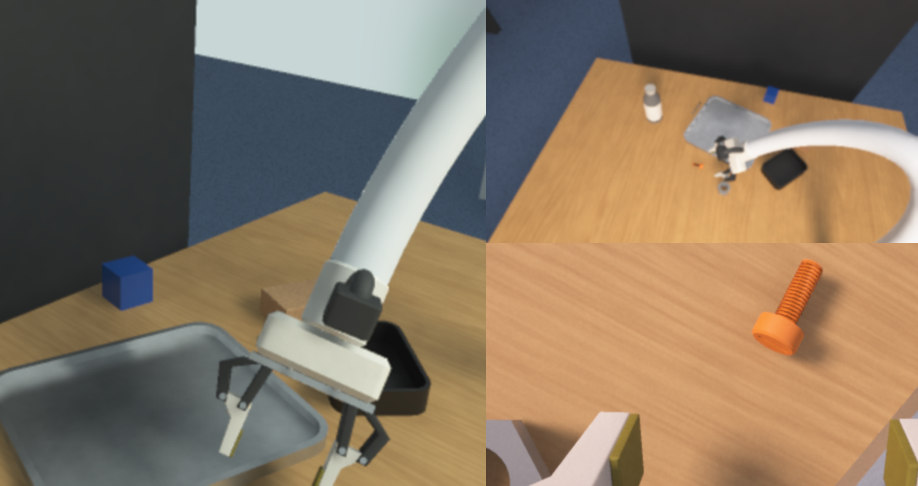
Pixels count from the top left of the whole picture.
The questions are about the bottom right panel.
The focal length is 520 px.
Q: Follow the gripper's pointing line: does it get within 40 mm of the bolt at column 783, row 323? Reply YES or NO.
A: YES
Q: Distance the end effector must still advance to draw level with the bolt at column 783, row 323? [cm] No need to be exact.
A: 4
